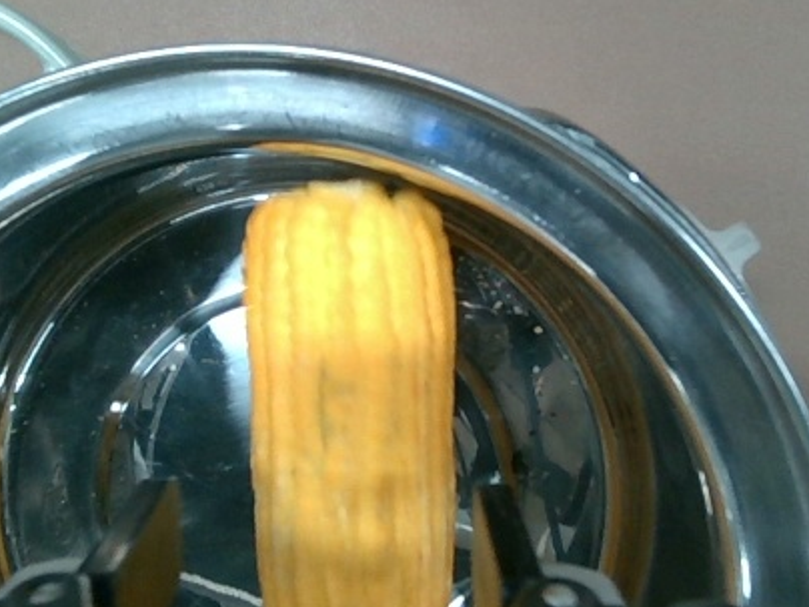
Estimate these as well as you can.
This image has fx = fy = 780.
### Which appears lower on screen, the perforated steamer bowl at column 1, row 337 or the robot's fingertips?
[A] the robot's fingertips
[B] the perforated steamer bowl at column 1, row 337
[A]

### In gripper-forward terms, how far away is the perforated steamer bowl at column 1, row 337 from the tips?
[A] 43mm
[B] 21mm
[A]

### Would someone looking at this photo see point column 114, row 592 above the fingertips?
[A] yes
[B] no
[B]

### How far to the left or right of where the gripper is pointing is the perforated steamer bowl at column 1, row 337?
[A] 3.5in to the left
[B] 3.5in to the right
[A]

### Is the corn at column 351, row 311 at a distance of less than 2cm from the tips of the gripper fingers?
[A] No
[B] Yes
[A]

